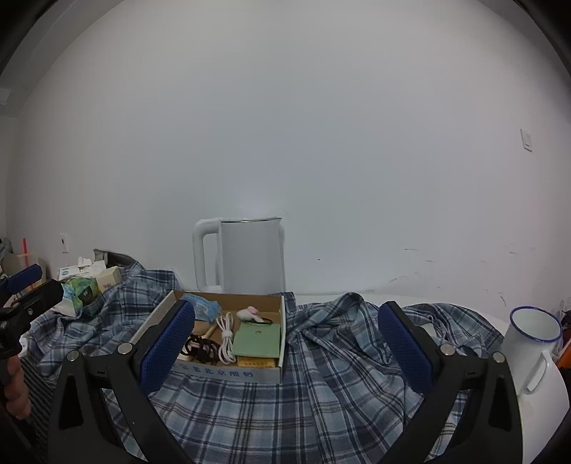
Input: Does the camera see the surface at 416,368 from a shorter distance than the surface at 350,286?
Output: Yes.
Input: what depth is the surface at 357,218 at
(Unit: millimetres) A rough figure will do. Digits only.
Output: 528
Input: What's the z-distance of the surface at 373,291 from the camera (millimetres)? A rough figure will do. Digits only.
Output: 555
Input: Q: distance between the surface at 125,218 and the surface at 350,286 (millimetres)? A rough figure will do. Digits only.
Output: 722
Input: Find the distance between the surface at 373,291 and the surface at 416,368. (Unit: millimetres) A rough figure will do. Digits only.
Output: 539
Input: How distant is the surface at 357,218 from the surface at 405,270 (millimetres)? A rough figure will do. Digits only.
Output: 206
